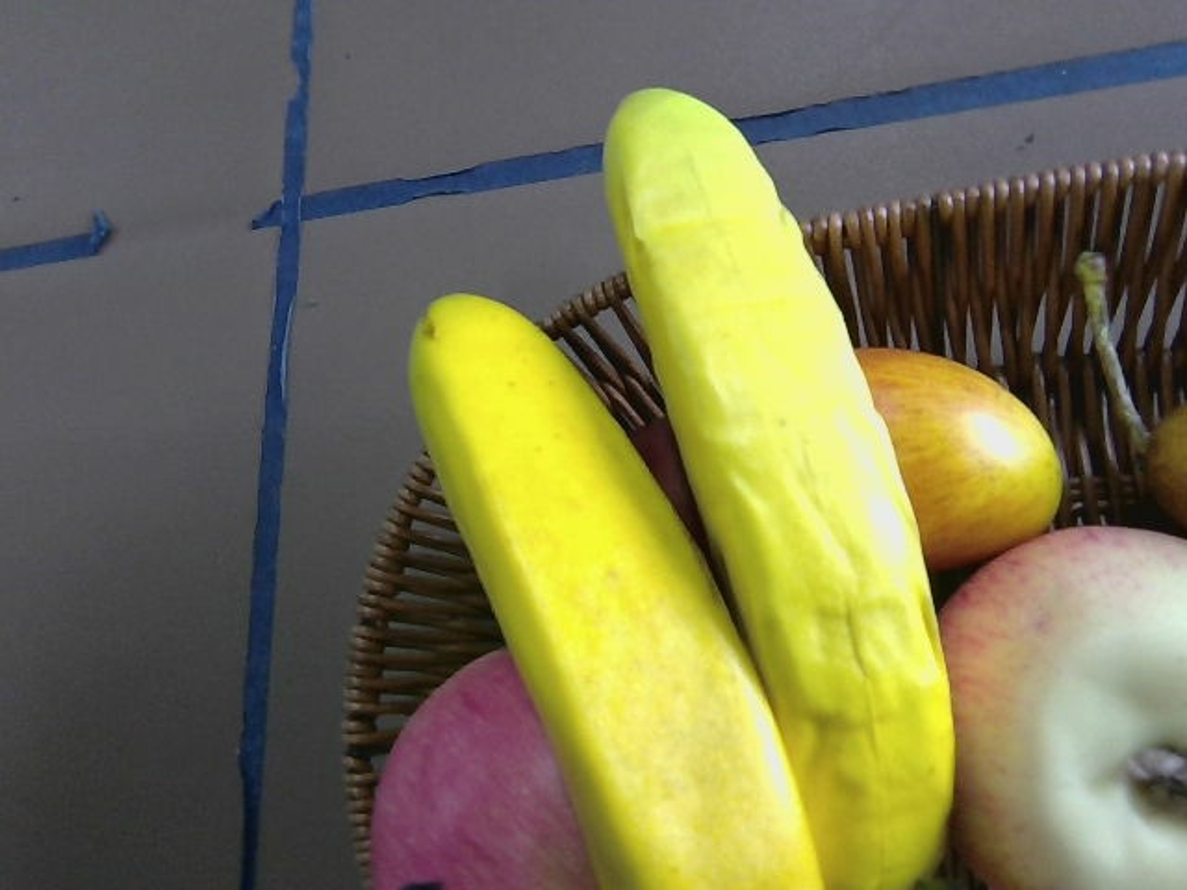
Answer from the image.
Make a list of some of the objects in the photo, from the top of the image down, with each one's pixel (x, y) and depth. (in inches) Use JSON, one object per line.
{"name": "brown wicker basket", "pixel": [982, 277], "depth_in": 8.1}
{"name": "yellow banana", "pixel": [794, 475], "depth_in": 5.8}
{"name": "pink apple", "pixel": [1067, 649], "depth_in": 5.8}
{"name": "yellow banana", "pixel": [659, 722], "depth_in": 5.4}
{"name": "pink apple", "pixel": [472, 794], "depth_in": 6.5}

